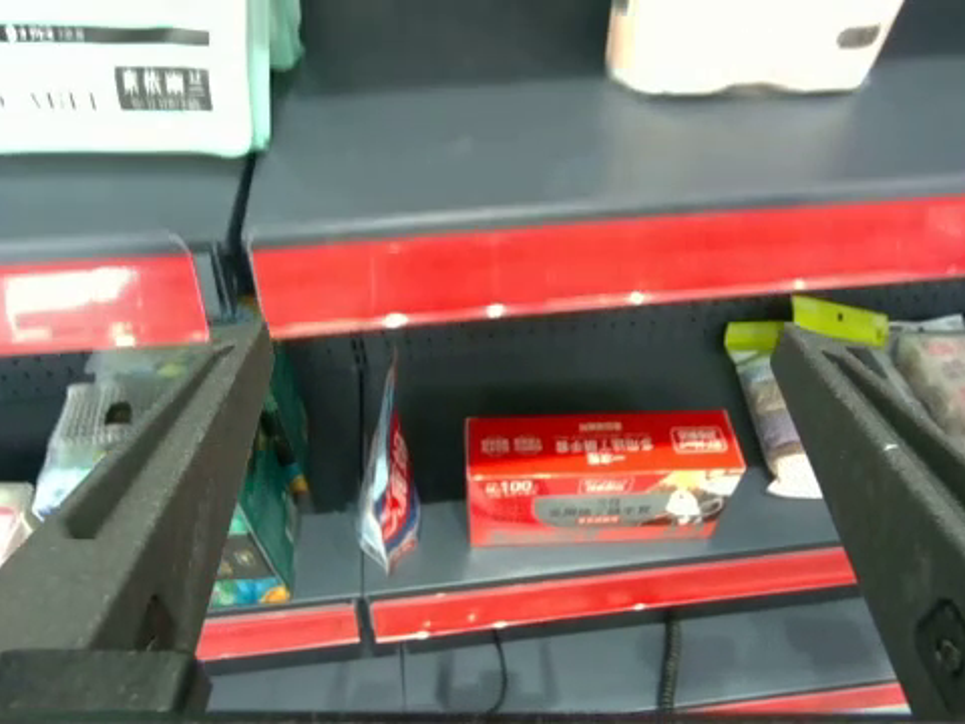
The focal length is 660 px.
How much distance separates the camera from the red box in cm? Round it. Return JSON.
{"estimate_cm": 57}
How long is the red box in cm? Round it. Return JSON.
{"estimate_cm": 24}
